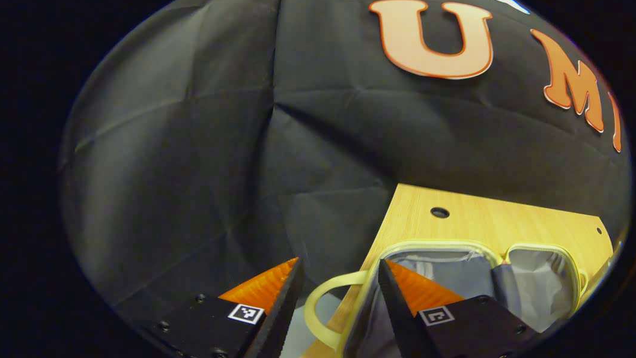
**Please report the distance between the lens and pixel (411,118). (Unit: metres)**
approx. 0.449 m

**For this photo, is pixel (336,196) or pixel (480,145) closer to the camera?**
pixel (480,145)

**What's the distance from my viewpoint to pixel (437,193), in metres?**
approx. 0.461 m

